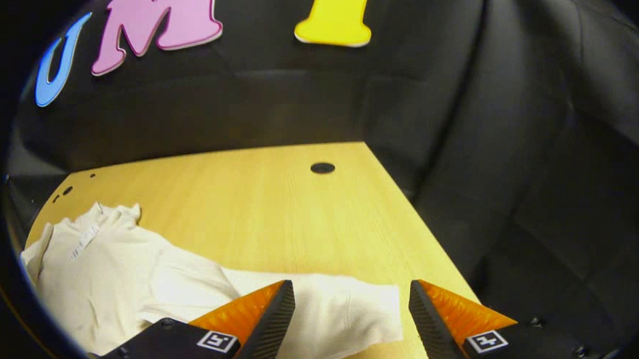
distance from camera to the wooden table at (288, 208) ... 37.7 cm
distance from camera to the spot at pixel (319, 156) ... 55.6 cm
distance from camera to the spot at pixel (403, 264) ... 26.4 cm
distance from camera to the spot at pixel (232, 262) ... 27.1 cm
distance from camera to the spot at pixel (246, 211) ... 37.0 cm
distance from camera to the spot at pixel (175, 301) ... 18.5 cm
